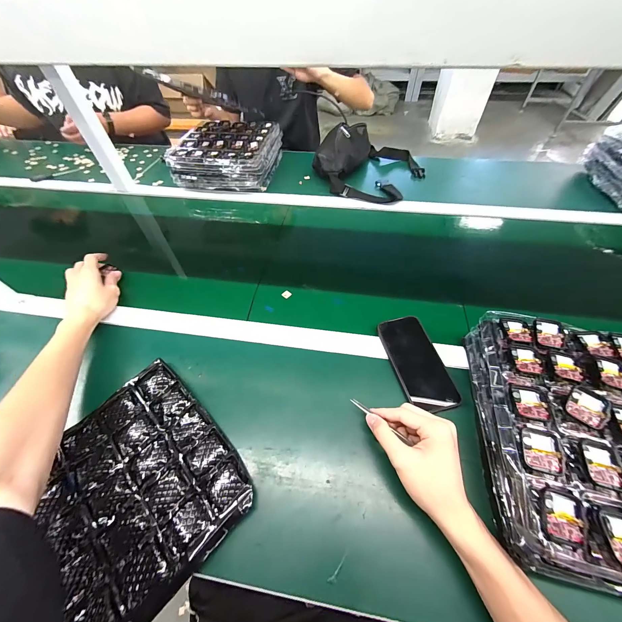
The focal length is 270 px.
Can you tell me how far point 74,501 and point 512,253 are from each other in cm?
122.0

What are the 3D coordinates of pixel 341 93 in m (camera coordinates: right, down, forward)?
(0.102, -0.727, 0.895)

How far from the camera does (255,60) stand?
2.499ft

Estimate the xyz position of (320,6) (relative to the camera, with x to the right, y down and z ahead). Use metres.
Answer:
(0.024, -0.788, 0.693)

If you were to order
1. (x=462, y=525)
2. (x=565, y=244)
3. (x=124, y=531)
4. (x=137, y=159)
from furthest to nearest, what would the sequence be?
(x=137, y=159)
(x=565, y=244)
(x=124, y=531)
(x=462, y=525)

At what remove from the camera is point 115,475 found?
358mm

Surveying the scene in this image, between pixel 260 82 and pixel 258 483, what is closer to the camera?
pixel 258 483

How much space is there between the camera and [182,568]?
29.8cm

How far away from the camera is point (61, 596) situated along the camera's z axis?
0.259m

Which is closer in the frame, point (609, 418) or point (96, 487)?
point (609, 418)

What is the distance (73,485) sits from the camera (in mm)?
353

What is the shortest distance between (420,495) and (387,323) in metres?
0.253

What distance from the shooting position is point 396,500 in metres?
0.330

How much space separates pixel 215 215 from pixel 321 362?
2.154ft

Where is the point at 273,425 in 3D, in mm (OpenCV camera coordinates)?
(-54, 166, 391)

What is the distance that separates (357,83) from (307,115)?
0.258 m

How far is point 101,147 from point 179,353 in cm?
63.9

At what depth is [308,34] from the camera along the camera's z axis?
73.3cm

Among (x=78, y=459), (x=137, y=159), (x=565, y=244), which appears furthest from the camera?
(x=137, y=159)

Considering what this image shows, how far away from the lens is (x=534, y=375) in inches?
13.48

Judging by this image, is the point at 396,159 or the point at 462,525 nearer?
the point at 462,525

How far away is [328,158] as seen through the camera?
0.765m

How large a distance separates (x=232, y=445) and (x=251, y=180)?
2.214ft
